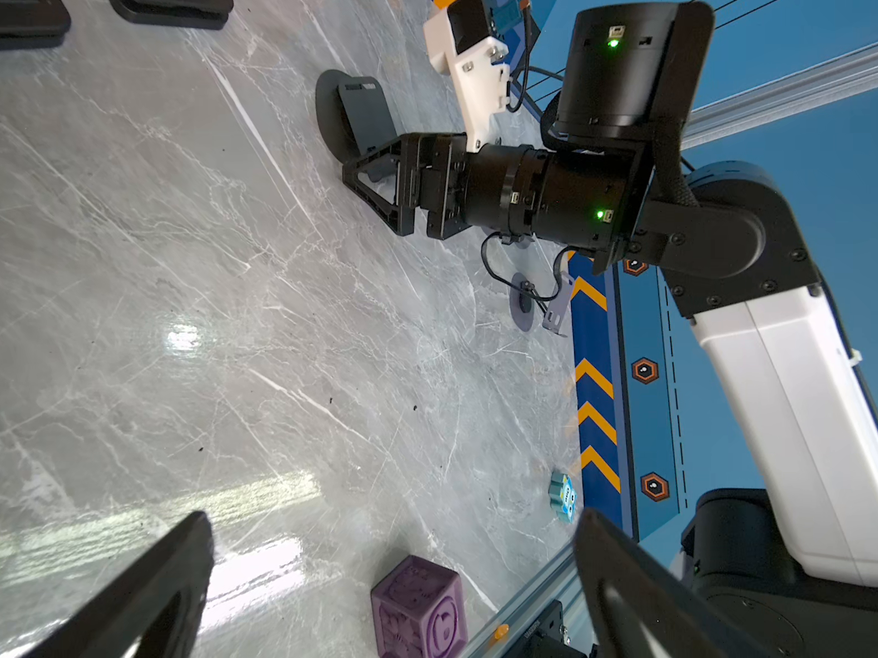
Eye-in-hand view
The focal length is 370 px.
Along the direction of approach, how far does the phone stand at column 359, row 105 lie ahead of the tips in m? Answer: 0.298
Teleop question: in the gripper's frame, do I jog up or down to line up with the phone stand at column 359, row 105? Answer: up
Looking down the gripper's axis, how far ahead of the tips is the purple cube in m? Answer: 0.098
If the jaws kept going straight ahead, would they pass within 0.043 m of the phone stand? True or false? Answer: False.
